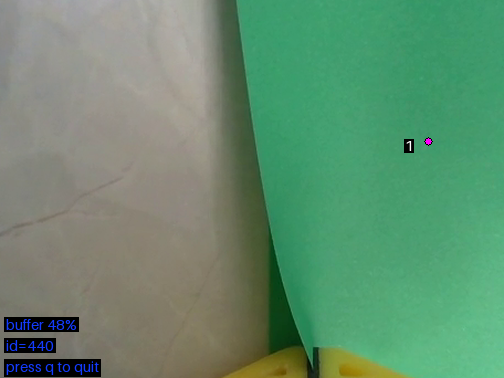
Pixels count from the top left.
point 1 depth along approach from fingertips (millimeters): 23
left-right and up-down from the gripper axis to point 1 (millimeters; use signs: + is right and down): [25, -44]
